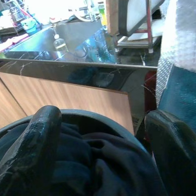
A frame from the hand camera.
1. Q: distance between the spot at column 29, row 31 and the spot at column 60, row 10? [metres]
0.290 m
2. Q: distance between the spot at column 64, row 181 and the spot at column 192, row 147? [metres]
0.084 m
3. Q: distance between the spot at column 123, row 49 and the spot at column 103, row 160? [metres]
0.439 m
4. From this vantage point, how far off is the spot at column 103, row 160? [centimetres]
13.6 cm
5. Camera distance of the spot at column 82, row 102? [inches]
29.1 in
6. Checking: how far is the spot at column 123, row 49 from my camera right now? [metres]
0.519 m
